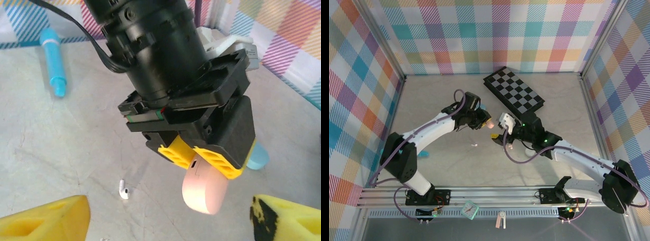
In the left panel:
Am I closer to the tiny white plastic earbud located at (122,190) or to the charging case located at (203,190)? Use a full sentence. Of the tiny white plastic earbud located at (122,190) and the charging case located at (203,190), the one the claw is nearest to is the charging case.
